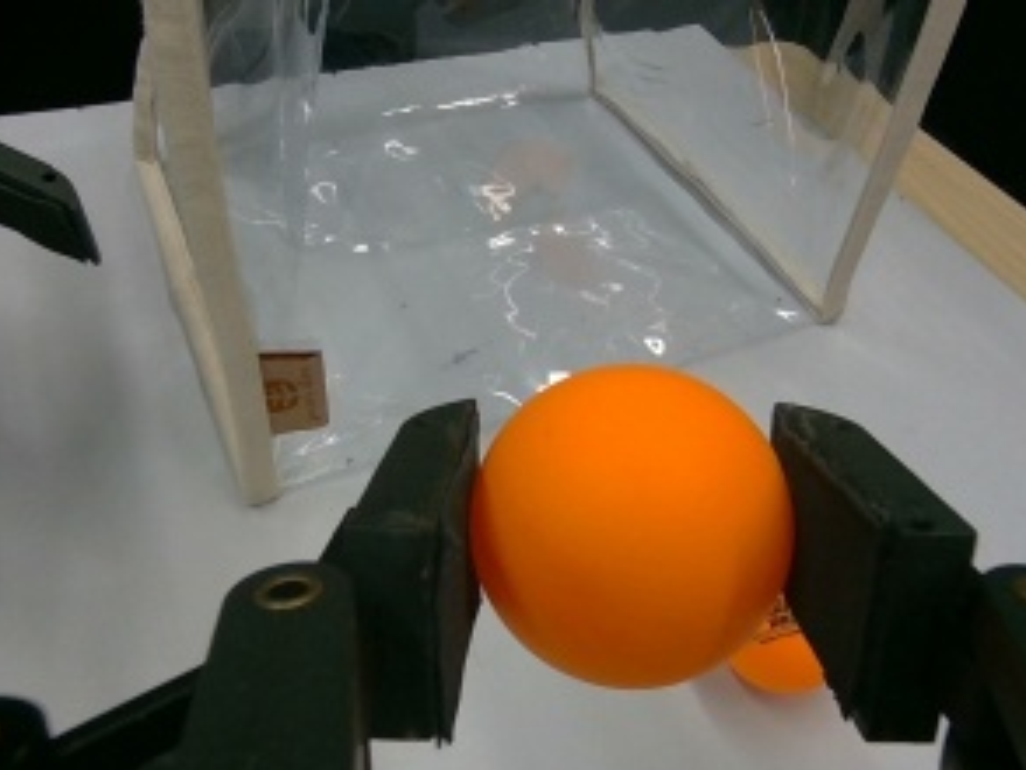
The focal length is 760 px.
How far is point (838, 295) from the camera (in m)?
0.323
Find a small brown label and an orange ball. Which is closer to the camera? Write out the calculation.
Small brown label: at (292, 372), depth ≈ 22.1 cm
Orange ball: at (632, 533), depth ≈ 6.9 cm
Depths: 6.9 < 22.1
Closer: orange ball
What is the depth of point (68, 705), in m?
0.206
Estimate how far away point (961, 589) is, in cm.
6.8
